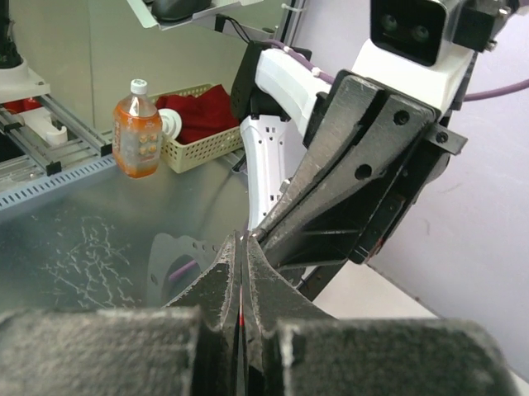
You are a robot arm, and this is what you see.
(1) Fingers open to 4 centimetres. Is the orange bottle too wide for them?
A. Yes
B. No
Solution: A
(2) How should the orange bottle @ (135, 115) be displaced, using the camera's left/right, up/down and forward/back directions, so that it sits where the basket @ (182, 156) is?
A. left 7.0 centimetres, up 6.7 centimetres, forward 10.1 centimetres
B. right 7.0 centimetres, up 6.7 centimetres, forward 10.1 centimetres
C. right 7.0 centimetres, down 6.7 centimetres, forward 10.1 centimetres
D. left 7.0 centimetres, down 6.7 centimetres, forward 10.1 centimetres
Solution: C
